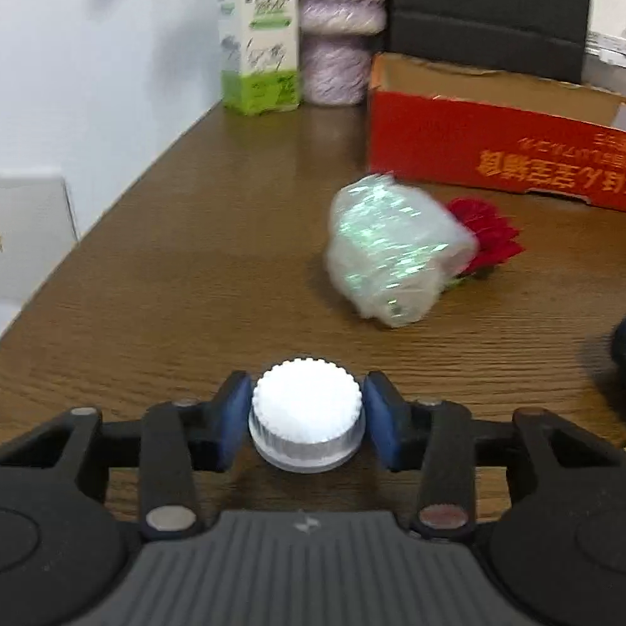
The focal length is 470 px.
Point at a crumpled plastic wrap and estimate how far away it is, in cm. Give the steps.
Pixel: (395, 251)
Endpoints: (332, 204), (441, 293)
Size in the image = sqrt((441 - 332)^2 + (293 - 204)^2) = 141 px
True size: about 6.3 cm
Distance from the camera = focal length * true size / size in the image = 470 * 6.3 / 141 = 21.0 cm
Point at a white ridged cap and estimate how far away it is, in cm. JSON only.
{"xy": [307, 413], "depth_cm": 13.5}
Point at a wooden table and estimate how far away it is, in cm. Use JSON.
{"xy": [199, 251], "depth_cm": 27.2}
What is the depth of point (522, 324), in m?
0.218
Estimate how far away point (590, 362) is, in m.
0.194
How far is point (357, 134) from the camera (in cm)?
46.4
